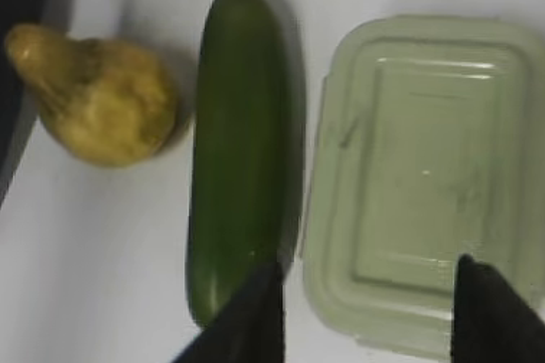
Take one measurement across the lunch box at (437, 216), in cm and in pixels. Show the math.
Real span: about 14.8 cm
Edge pixels: (419, 356), (465, 18)
Apparent span = sqrt((465 - 419)^2 + (356 - 18)^2) = 341 px
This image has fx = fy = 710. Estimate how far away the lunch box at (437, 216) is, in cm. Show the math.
Depth = focal length * real span / apparent span = 710 * 14.8 / 341 = 30.8 cm
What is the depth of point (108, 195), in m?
0.407
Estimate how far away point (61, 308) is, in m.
0.402
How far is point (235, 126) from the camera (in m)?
0.346
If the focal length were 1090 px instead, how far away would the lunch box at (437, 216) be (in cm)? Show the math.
Depth = focal length * real span / apparent span = 1090 * 14.8 / 341 = 47.3 cm
